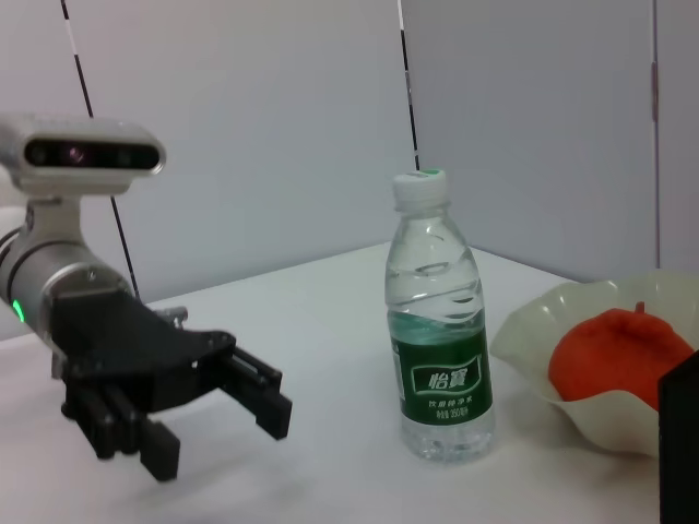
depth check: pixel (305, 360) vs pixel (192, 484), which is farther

Pixel (305, 360)

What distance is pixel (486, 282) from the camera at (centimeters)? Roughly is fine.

73 centimeters

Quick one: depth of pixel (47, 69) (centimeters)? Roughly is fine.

75 centimeters

